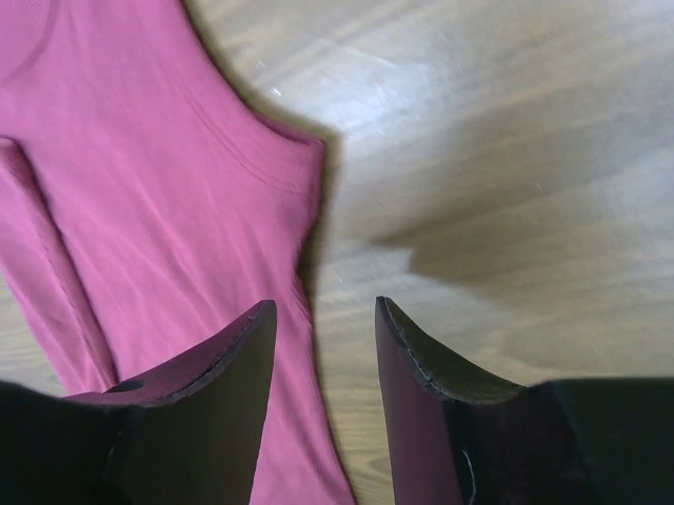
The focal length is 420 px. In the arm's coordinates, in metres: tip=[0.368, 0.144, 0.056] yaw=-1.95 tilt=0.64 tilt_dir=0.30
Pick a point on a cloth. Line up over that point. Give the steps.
Cloth: pixel (160, 204)
Where the gripper would land: (357, 276)
Offset right in the picture ≈ -0.105 m
Offset up in the picture ≈ 0.021 m
Picture right, in the arm's axes = (cos(yaw), sin(yaw)) = (cos(-1.95), sin(-1.95)) = (-0.370, -0.929)
Picture up, in the arm's axes = (-sin(yaw), cos(yaw)) = (0.929, -0.370)
Move = offset right * picture right + offset up * picture up = -0.105 * (-0.370, -0.929) + 0.021 * (0.929, -0.370) = (0.058, 0.090) m
Goal = tip + move = (0.368, 0.144) + (0.058, 0.090) = (0.426, 0.234) m
Length of the move = sqrt(0.058^2 + 0.090^2) = 0.107 m
Lined up to begin with (within 0.02 m)? 0.107 >= 0.02, so no
